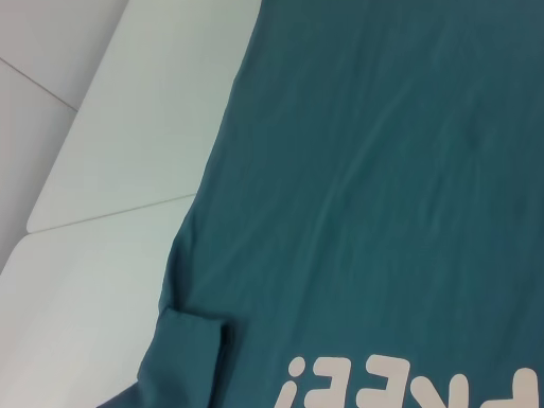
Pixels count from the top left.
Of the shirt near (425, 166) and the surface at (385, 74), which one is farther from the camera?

the surface at (385, 74)

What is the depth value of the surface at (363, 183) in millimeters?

460 mm

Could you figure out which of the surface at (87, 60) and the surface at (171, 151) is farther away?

the surface at (87, 60)

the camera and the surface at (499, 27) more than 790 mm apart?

no

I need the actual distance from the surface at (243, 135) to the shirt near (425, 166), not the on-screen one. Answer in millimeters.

227 mm

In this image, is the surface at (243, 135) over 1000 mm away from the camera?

no

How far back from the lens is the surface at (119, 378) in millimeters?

550 mm

